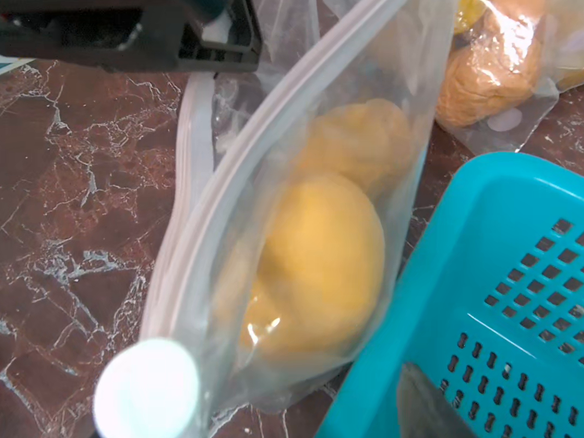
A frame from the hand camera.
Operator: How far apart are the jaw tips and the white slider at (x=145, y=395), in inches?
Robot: 1.8 inches in a straight line.
